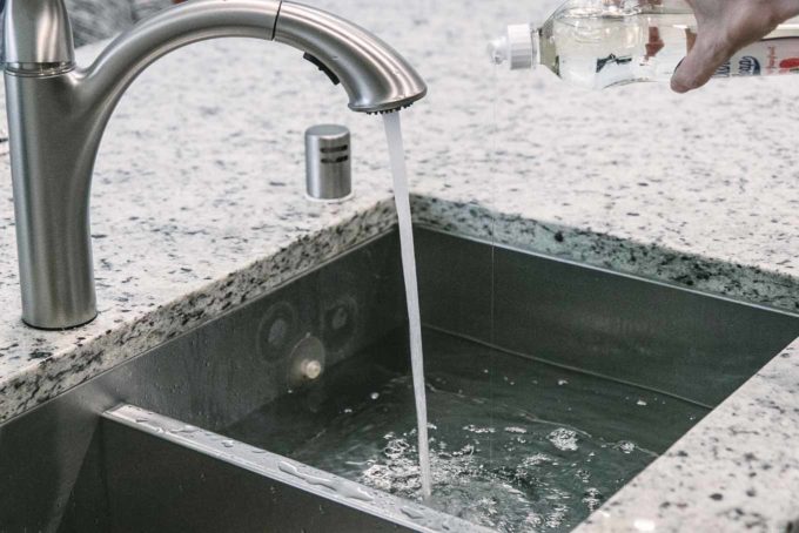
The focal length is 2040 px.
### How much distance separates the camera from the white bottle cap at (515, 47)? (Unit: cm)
~159.6 centimeters

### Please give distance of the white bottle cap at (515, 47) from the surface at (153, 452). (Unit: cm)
~42.3 centimeters

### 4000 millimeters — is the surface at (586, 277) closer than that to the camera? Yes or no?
yes

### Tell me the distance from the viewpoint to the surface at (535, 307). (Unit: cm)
~184.9 centimeters

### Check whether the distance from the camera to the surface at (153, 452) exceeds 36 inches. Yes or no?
yes

